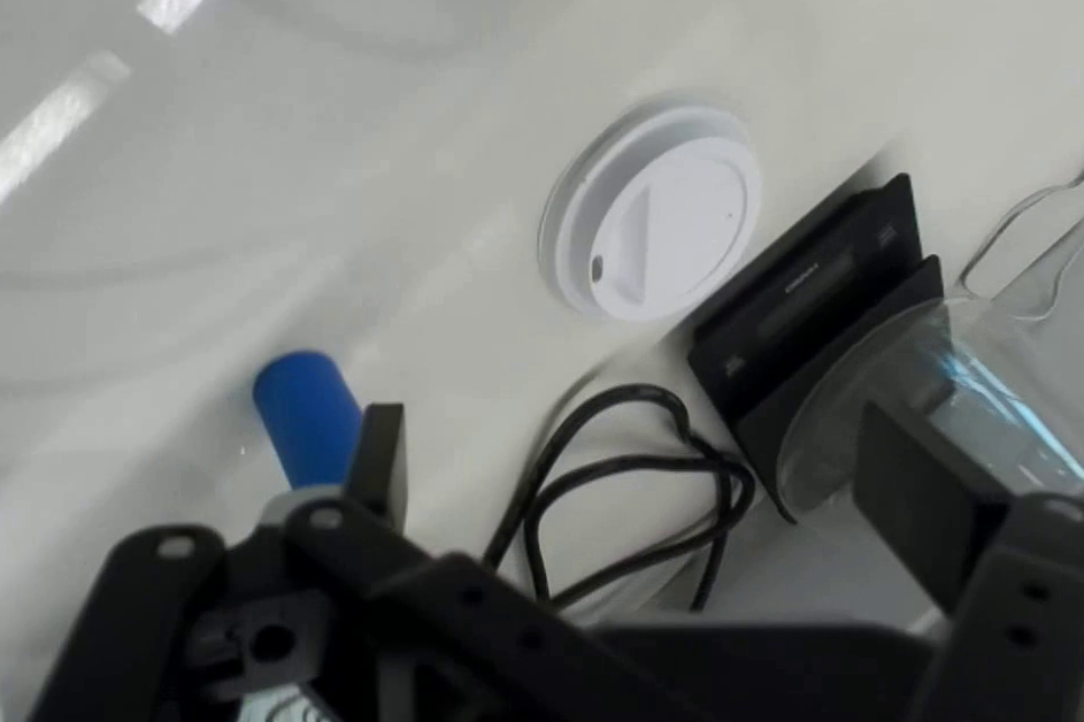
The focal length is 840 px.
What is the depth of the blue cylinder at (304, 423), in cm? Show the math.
True size ≈ 2.8 cm
Opposite edges: (271, 438), (356, 400)
Size in pixels = √((356 - 271)² + (438 - 400)²) = 93 px
Depth = focal length × true size / size in pixels = 840 × 2.8 / 93 = 25.3 cm
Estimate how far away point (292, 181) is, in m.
0.236
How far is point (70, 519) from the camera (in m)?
0.269
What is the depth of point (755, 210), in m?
0.317
